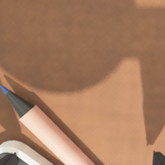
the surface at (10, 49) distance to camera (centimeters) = 8.0
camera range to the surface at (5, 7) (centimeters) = 7.5
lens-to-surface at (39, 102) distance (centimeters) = 8.4
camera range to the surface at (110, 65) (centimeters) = 7.4
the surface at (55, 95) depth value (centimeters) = 8.2
